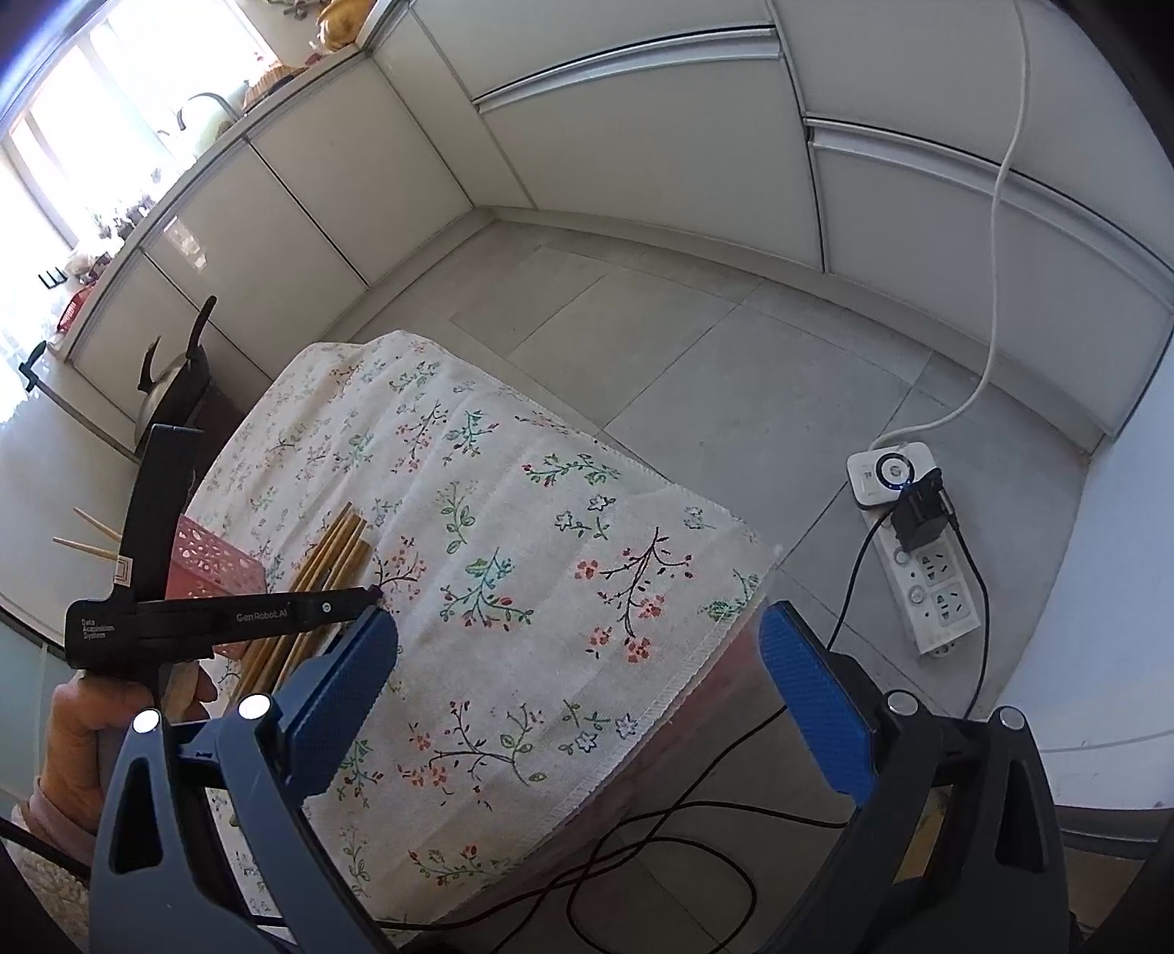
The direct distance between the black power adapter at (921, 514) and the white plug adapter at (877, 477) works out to 8.2 cm.
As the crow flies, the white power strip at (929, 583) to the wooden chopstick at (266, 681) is 55.0 cm.
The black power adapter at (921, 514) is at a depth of 29.0 cm.
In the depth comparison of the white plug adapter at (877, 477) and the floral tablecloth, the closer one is the floral tablecloth.
